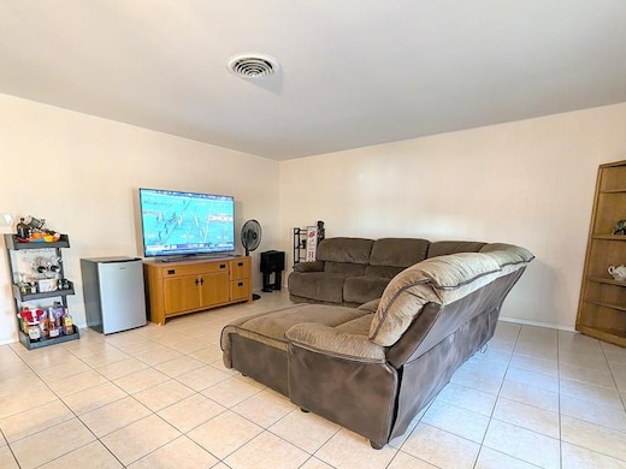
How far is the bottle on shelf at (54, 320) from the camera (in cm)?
312.6
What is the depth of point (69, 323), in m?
3.213
